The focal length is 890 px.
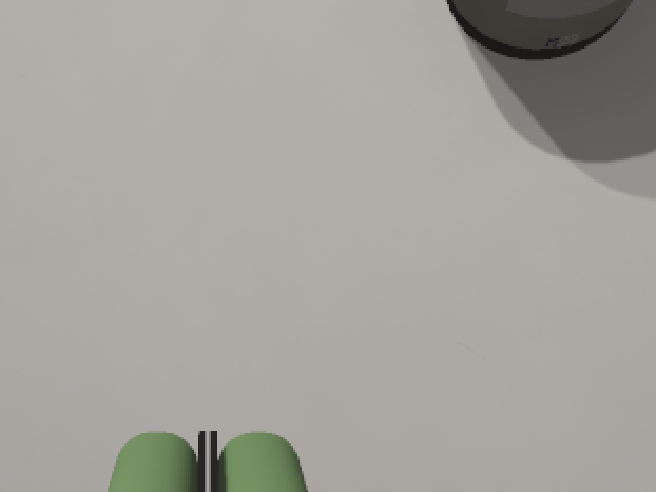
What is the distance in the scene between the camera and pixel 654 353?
0.306 m

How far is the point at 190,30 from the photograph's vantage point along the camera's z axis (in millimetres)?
329

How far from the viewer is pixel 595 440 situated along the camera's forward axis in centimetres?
30.7

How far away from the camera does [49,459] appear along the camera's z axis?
329 mm

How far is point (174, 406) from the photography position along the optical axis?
32.4 centimetres

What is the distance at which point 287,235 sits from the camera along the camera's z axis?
1.055 feet

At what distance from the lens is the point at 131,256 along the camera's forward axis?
328 millimetres

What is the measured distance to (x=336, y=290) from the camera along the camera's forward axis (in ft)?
1.046
